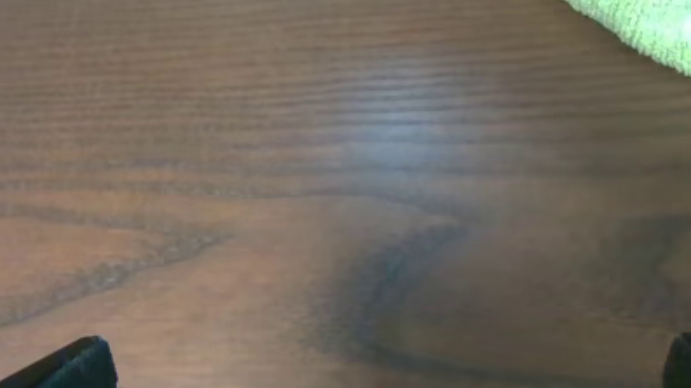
Query: What's the depth to the point at 228,366?
Result: 17.9 centimeters
Query: Guess how far the point at 679,291 is from the lens.
Result: 17.1 centimeters
Query: From this vantage point, how far off is the point at 627,35?
Result: 20.3 centimeters
